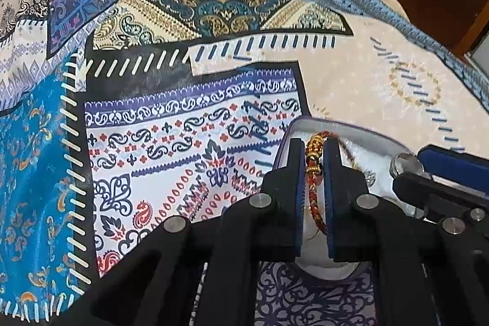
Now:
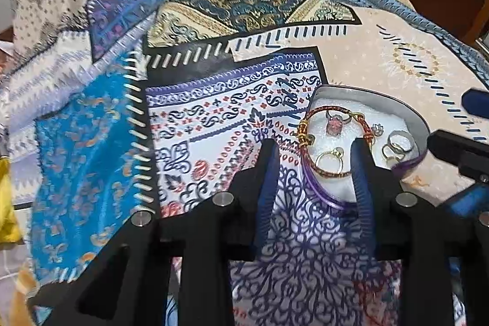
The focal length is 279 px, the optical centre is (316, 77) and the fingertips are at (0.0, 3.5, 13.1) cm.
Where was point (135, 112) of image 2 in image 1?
[69, 133]
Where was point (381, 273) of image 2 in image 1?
out of view
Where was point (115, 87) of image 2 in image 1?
[52, 97]
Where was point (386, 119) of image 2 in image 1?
[378, 162]
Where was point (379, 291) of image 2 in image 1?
out of view
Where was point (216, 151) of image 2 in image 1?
[162, 193]
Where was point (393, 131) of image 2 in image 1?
[387, 178]
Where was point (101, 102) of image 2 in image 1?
[37, 114]
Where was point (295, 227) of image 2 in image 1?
[260, 294]
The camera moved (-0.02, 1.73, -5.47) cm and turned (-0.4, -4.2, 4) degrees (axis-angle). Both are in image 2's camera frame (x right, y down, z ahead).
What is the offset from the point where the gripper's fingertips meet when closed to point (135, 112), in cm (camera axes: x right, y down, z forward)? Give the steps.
Match in image 1: (69, 133)
Lens distortion: too large to triangulate
Depth by eye ≈ 19.2 cm
Right of the camera ≈ -14.8 cm
Down from the camera ≈ 2.9 cm
From the fingertips = (right, down, depth) − fingertips = (-14.8, 2.9, 19.2) − (0.0, 3.5, 13.1) = (-14.8, -0.6, 6.1) cm
Between the fingers? no
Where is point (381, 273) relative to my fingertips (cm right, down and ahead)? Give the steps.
Match in image 1: out of view, so can't triangulate
Depth by eye ≈ 15.2 cm
Right of the camera ≈ 4.4 cm
Down from the camera ≈ 13.5 cm
From the fingertips = (right, down, depth) − fingertips = (4.4, 13.5, 15.2) − (0.0, 3.5, 13.1) = (4.4, 10.0, 2.1) cm
Between the fingers? no
